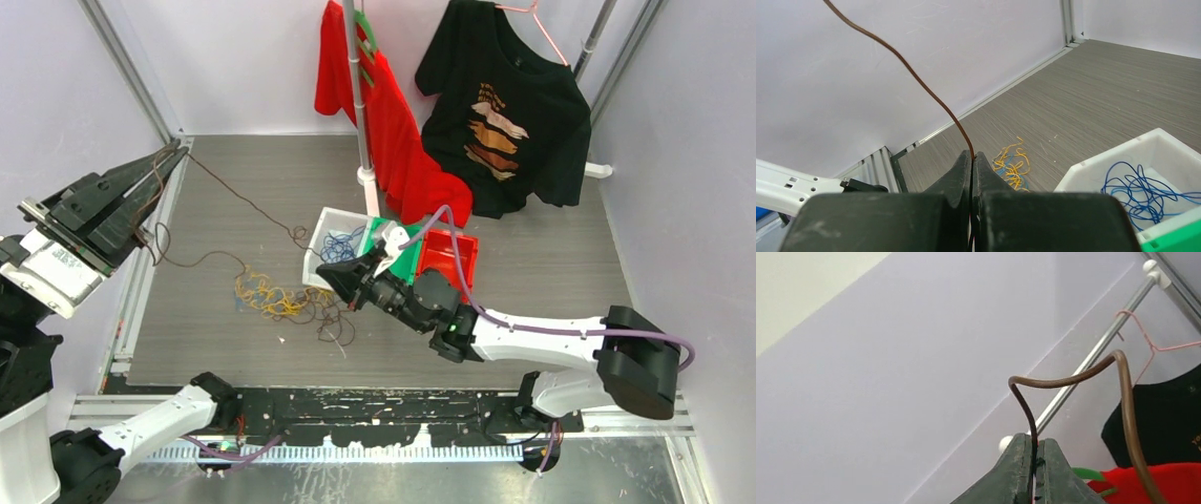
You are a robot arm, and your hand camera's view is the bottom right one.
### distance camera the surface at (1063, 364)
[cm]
91.1 cm.

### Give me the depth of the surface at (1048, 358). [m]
0.905 m.

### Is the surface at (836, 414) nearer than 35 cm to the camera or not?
No.

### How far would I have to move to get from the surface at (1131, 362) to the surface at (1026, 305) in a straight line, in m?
0.274 m.

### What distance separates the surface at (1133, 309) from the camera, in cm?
77.1 cm.

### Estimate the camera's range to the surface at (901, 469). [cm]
78.9 cm.

